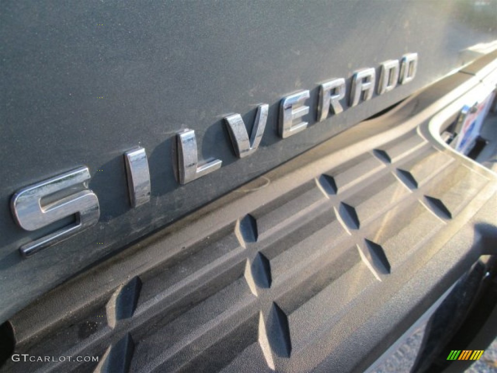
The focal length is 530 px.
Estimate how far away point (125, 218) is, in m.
0.37
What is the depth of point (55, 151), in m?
0.32
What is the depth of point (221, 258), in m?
0.42
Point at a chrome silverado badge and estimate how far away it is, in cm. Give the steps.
Location: (187, 161)
Edges: (20, 223), (416, 65)
Apparent size = √((416 - 20)² + (223 - 65)²) = 426 px
Real size ≈ 29.9 cm
Distance = focal length × real size / apparent size = 530 × 29.9 / 426 = 37.2 cm
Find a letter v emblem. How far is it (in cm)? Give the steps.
Location: (242, 133)
Edges: (234, 152), (264, 103)
Apparent size = √((264 - 234)² + (152 - 103)²) = 57 px
Real size ≈ 4.4 cm
Distance = focal length × real size / apparent size = 530 × 4.4 / 57 = 40.9 cm
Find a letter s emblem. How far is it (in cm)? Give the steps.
Location: (56, 207)
Edges: (21, 227), (88, 189)
Apparent size = √((88 - 21)² + (227 - 189)²) = 77 px
Real size ≈ 4.7 cm
Distance = focal length × real size / apparent size = 530 × 4.7 / 77 = 32.4 cm
